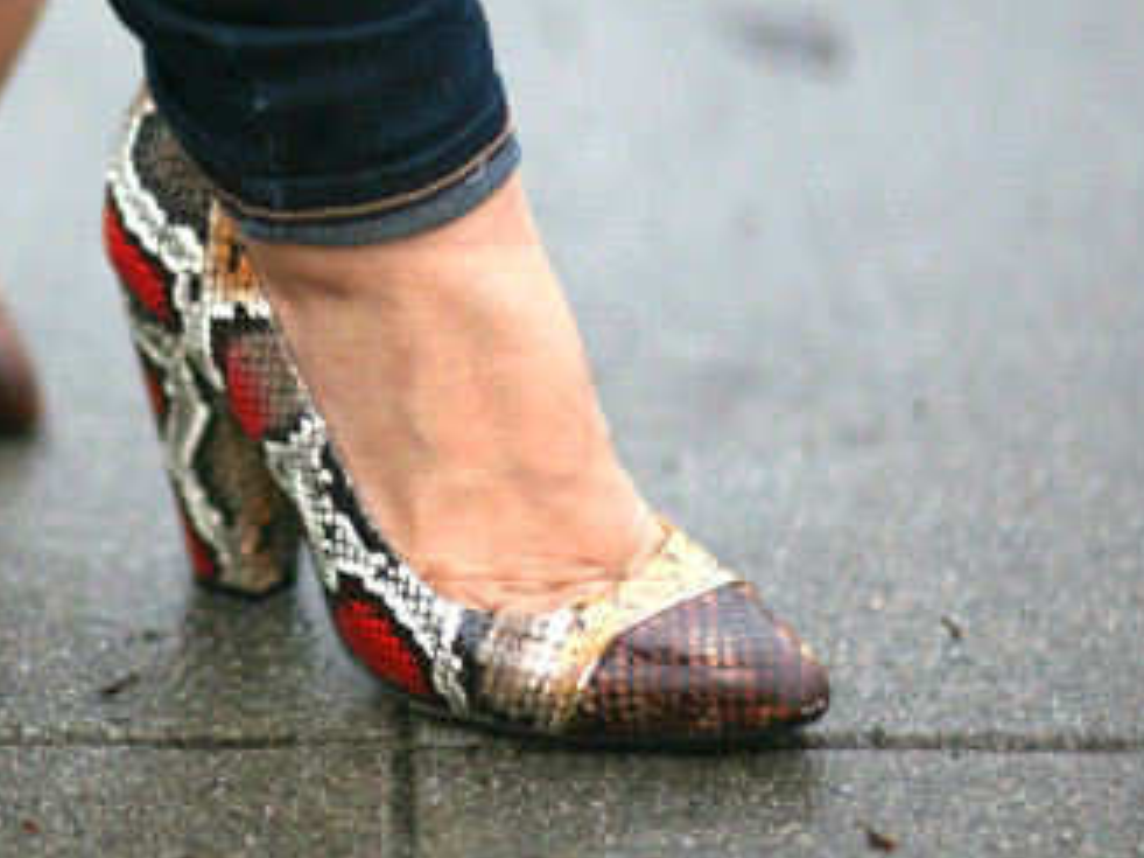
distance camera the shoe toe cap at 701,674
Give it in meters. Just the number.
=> 1.098
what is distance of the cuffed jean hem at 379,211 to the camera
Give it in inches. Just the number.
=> 42.0
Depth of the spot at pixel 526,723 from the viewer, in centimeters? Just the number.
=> 111.3
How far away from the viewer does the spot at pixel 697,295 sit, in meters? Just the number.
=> 1.411
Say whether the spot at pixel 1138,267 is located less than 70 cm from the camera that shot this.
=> No.
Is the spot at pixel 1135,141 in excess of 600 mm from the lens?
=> Yes.
